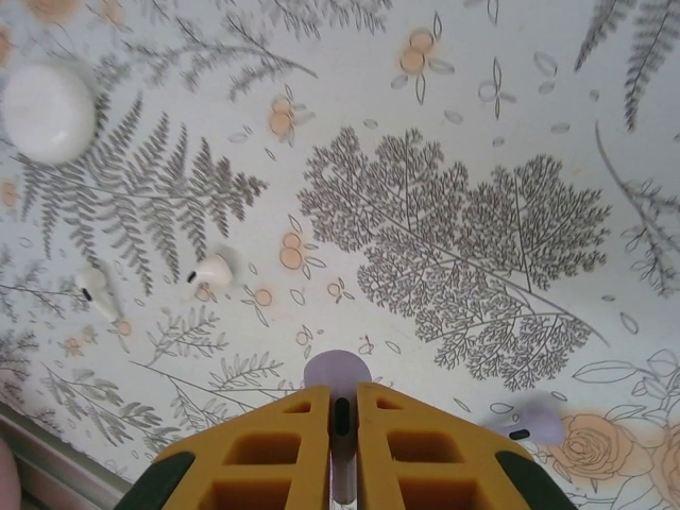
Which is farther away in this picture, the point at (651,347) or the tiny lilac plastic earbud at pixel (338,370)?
The point at (651,347).
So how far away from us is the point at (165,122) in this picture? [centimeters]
20 centimeters.
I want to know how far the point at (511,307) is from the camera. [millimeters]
163 millimeters.
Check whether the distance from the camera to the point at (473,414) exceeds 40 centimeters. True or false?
False.
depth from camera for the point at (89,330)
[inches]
9 inches.
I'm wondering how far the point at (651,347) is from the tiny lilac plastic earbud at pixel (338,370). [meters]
0.12 meters.
